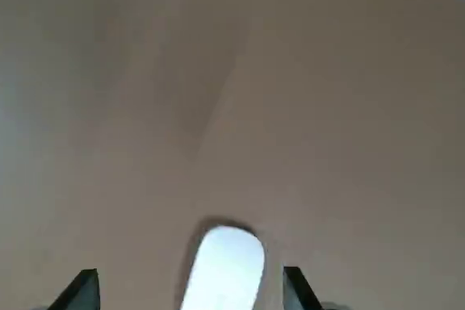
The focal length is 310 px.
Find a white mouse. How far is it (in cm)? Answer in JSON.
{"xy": [227, 271], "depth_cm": 26.2}
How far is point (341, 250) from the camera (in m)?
0.28
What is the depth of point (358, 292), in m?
0.28
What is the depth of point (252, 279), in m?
0.26
